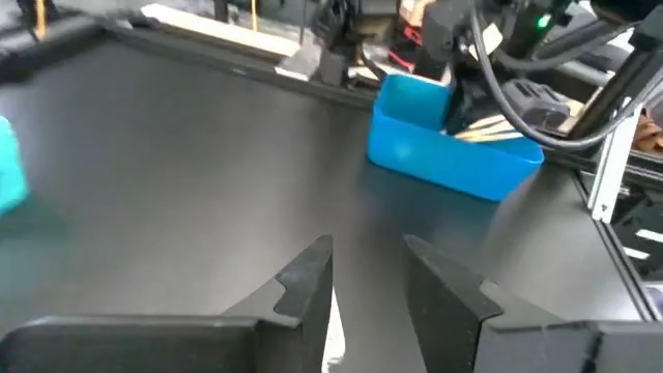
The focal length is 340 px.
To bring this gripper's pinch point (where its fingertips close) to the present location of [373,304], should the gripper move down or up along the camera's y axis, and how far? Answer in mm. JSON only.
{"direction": "down", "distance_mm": 70}

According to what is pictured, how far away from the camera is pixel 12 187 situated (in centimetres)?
26.2

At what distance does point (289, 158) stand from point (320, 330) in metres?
0.310

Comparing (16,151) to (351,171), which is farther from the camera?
(351,171)

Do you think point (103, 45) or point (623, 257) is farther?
point (103, 45)

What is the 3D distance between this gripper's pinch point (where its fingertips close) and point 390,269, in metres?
0.190

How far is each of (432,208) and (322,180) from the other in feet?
0.396

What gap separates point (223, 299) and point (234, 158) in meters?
0.165

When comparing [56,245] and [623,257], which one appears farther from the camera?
[623,257]

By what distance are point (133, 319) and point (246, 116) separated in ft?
1.349

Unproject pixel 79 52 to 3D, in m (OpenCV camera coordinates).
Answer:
(-0.357, -0.192, 0.463)

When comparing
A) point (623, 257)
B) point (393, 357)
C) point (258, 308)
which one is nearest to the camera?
point (258, 308)

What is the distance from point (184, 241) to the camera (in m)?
0.274

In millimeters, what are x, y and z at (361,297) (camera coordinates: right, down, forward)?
(21, 85, 265)

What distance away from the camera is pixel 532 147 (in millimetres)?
371

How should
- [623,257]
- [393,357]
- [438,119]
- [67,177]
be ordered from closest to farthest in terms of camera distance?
[393,357] < [67,177] < [623,257] < [438,119]

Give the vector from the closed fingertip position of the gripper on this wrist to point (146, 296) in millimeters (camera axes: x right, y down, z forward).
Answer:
(-143, 57, 126)

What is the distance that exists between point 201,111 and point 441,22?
291mm

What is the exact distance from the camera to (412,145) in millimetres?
361

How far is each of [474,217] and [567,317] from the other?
0.120 metres

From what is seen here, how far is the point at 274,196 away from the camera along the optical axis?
32.9 cm

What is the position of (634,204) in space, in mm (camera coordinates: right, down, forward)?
(433, 21, 479)

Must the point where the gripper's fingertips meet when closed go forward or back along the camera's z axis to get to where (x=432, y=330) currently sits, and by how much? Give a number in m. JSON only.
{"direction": "back", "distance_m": 0.030}

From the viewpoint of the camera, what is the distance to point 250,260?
10.71 inches

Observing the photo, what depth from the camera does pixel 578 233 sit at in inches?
14.53

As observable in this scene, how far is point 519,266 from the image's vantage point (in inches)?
12.51

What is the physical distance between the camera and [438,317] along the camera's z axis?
0.076m
